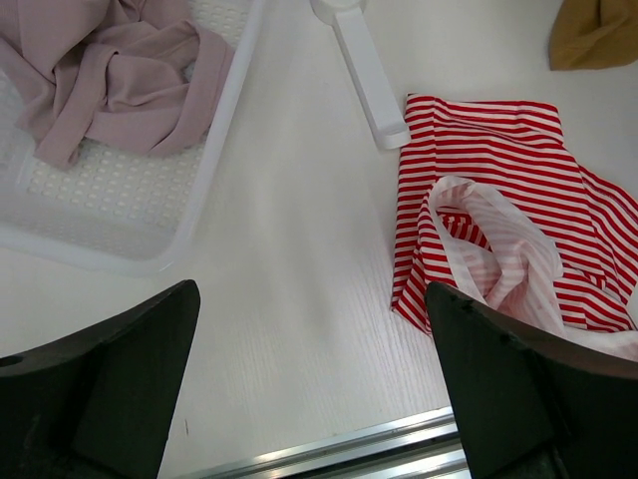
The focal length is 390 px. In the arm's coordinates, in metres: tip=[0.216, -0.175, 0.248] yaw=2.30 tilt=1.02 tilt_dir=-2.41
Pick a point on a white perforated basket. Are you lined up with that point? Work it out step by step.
White perforated basket: at (121, 214)
Spot straight below the gripper: (315, 300)
Error right in the image ≈ -0.199 m
Error up in the image ≈ 0.084 m
Image right, in the arm's axes = (cos(yaw), sin(yaw)) = (cos(2.30), sin(2.30)) = (-0.666, 0.746)
Image up, in the arm's axes = (-sin(yaw), cos(yaw)) = (-0.746, -0.666)
Move = error right × image right + error up × image up = -0.199 × (-0.666, 0.746) + 0.084 × (-0.746, -0.666) = (0.070, -0.204) m
Target = tip + move = (0.216, -0.175) + (0.070, -0.204) = (0.286, -0.379) m
Length of the move = √(0.070² + (-0.204)²) = 0.216 m
Lined up (within 0.02 m)? 0.216 ≥ 0.02, so no
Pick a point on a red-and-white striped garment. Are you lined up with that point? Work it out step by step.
Red-and-white striped garment: at (503, 145)
Spot straight below the gripper: (315, 300)
Error right in the image ≈ 0.182 m
Error up in the image ≈ 0.151 m
Image right, in the arm's axes = (cos(yaw), sin(yaw)) = (cos(2.30), sin(2.30)) = (-0.666, 0.746)
Image up, in the arm's axes = (-sin(yaw), cos(yaw)) = (-0.746, -0.666)
Move = error right × image right + error up × image up = 0.182 × (-0.666, 0.746) + 0.151 × (-0.746, -0.666) = (-0.234, 0.035) m
Target = tip + move = (0.216, -0.175) + (-0.234, 0.035) = (-0.018, -0.140) m
Length of the move = √((-0.234)² + 0.035²) = 0.237 m
Lined up (within 0.02 m)? 0.237 ≥ 0.02, so no
